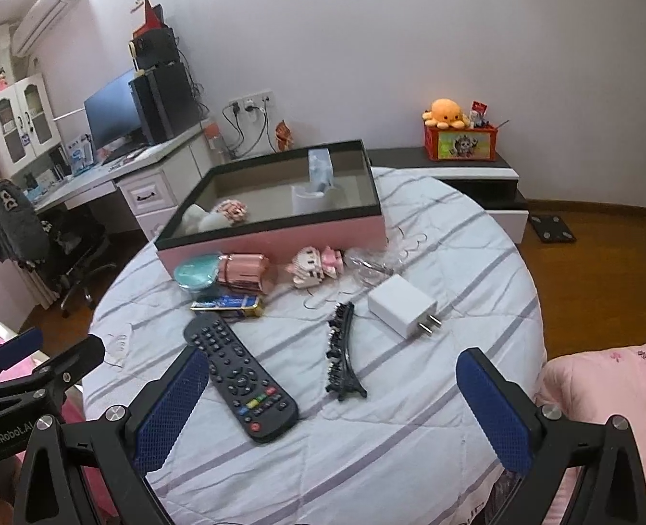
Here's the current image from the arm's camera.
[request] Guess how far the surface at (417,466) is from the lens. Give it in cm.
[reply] 15.3
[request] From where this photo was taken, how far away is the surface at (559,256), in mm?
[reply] 1160
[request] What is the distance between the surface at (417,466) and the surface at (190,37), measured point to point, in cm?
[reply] 180.8
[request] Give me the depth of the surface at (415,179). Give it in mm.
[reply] 444
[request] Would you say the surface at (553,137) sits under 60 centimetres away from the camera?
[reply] no
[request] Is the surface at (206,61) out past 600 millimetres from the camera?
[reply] yes
